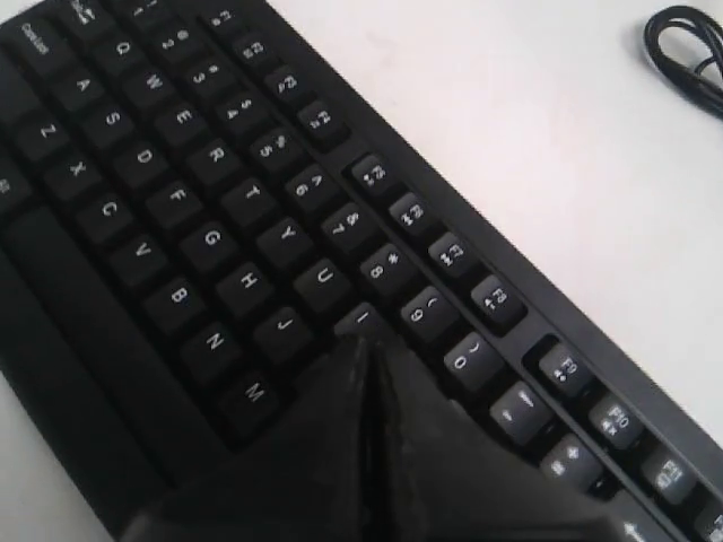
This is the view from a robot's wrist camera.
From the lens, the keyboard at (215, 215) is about 18.2 cm away.
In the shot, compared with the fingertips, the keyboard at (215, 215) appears higher.
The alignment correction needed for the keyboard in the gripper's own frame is 4.8 cm left and 2.0 cm up.
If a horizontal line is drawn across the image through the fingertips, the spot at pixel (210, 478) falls below it.
